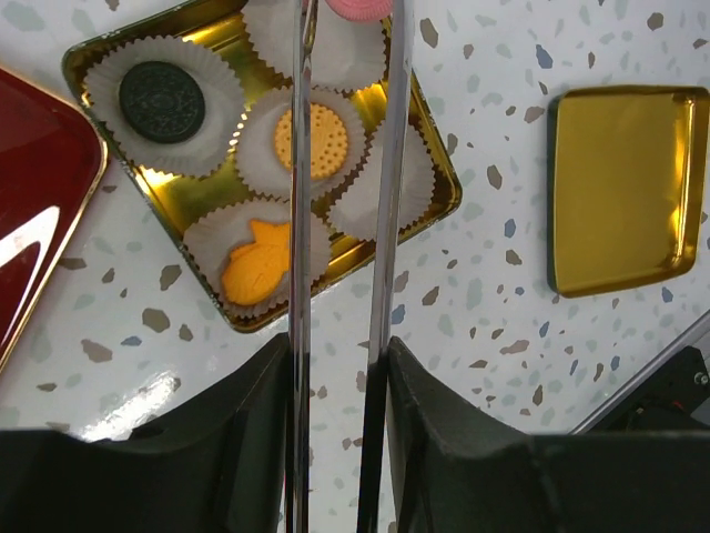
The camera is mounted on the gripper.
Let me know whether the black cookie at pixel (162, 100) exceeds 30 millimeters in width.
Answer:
yes
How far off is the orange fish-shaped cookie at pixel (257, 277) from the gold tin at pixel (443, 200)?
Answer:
134 millimeters
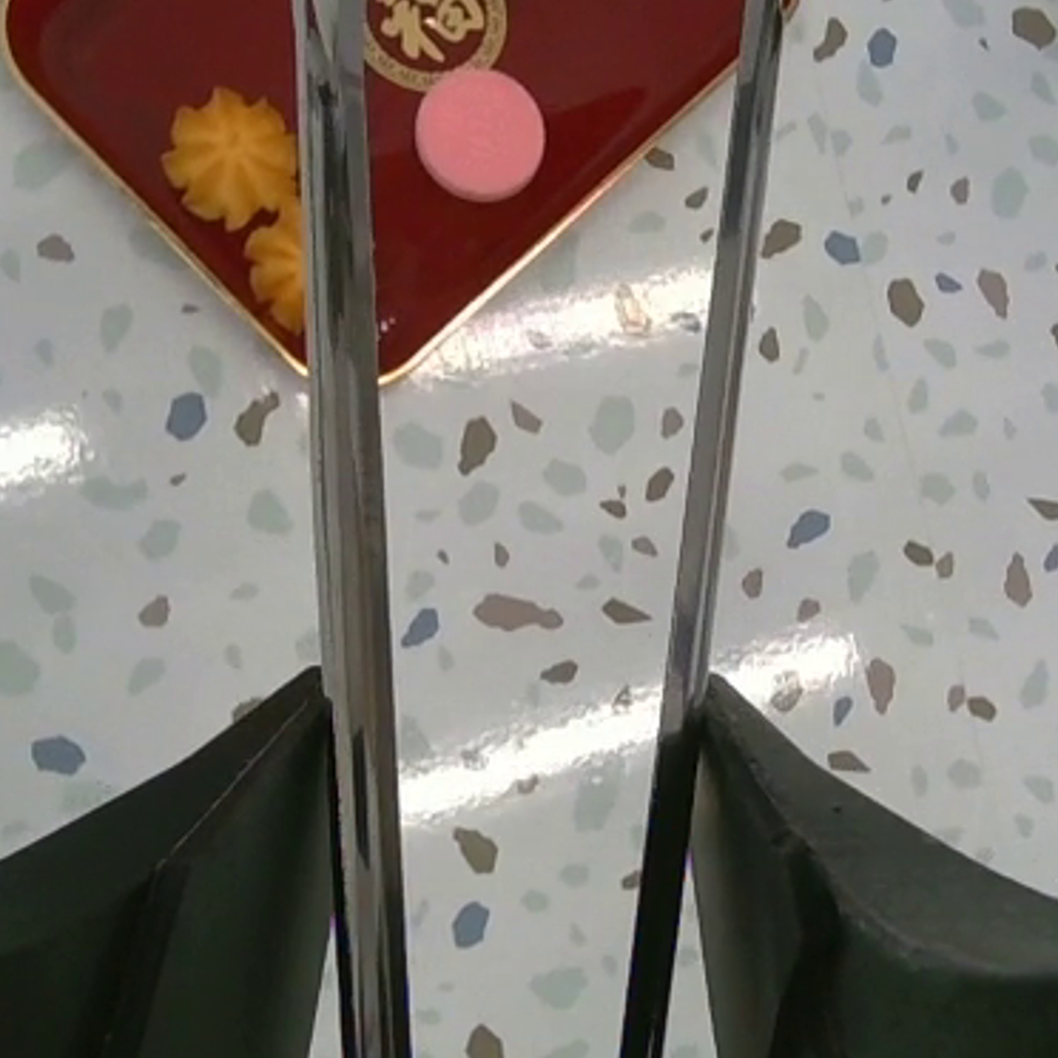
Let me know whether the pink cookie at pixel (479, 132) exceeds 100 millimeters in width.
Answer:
no
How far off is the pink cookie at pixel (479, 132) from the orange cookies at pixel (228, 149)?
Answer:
83 millimeters
